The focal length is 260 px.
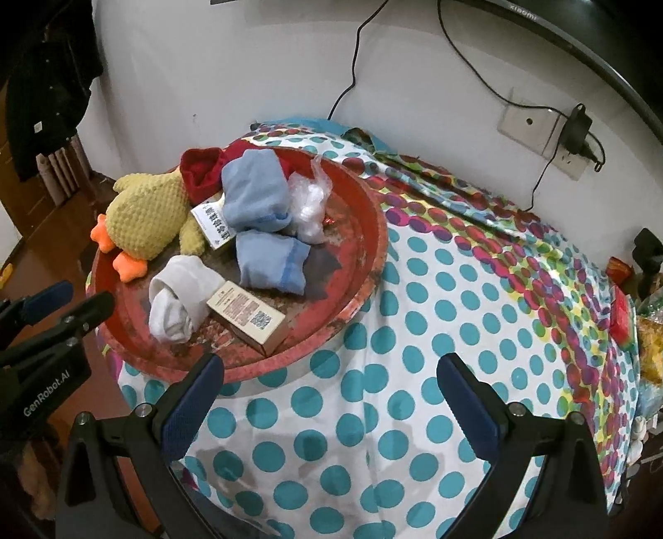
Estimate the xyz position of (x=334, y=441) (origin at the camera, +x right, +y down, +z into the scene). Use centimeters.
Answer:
(0.2, 11.5, 15.8)

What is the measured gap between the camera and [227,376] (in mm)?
147

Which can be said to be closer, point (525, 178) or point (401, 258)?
point (401, 258)

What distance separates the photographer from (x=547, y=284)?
263 millimetres

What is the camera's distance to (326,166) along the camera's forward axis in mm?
308

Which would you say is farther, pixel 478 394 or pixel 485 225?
pixel 485 225

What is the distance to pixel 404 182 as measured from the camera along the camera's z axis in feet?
1.09

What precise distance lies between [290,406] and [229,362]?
0.06 metres

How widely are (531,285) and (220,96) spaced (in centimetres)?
74.1

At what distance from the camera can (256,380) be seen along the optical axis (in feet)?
0.60

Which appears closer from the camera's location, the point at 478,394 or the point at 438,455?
the point at 478,394

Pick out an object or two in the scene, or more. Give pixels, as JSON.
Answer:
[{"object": "monitor", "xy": [580, 50]}]

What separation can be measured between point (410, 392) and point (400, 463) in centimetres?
6.0

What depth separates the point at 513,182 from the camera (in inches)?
13.12

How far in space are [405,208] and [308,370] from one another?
23.7 cm

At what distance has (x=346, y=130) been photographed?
39.3 centimetres

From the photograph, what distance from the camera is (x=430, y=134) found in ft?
1.17

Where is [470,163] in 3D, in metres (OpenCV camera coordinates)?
(0.239, -0.201, 0.357)
